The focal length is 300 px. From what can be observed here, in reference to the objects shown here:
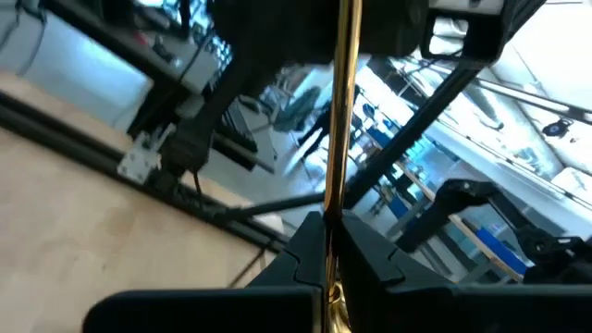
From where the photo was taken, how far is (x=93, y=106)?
7.165 feet

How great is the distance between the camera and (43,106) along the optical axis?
1.872 feet

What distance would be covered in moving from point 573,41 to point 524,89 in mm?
1021

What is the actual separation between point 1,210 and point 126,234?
153 millimetres

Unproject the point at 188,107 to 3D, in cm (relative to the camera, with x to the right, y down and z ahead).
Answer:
(-30.1, -16.9, 81.6)

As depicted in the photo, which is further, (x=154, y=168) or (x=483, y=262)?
(x=483, y=262)

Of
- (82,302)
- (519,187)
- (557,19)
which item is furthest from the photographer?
(519,187)

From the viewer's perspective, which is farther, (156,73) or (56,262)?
(156,73)

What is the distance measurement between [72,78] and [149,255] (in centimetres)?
253.0

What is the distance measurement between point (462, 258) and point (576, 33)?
277.4 cm

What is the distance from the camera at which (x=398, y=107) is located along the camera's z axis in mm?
4549

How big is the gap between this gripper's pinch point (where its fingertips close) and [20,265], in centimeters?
42.3

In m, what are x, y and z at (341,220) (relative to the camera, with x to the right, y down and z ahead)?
(0.014, 0.016, 0.095)

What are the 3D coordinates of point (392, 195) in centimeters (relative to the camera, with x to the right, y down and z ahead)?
(147.1, 40.7, 466.8)

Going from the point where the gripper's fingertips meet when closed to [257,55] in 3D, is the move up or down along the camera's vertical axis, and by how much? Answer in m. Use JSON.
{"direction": "up", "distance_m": 0.067}

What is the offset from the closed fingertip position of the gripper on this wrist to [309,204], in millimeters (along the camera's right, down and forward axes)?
(15, 60, 565)

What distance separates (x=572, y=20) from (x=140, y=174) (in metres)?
4.365

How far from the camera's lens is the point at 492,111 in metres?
4.719

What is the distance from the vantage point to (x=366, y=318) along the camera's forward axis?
67 millimetres

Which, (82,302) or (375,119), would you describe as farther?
(375,119)

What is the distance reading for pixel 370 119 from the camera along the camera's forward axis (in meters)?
4.658

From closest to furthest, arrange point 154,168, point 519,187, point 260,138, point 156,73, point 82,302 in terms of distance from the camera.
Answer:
point 82,302 < point 154,168 < point 156,73 < point 260,138 < point 519,187

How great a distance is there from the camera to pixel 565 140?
4.235 m

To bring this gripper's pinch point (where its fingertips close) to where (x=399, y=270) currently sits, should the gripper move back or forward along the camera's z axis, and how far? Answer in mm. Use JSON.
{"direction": "back", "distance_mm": 46}

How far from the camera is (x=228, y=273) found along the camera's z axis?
57.1 cm

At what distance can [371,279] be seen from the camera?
0.206 feet

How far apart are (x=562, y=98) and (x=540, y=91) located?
0.281m
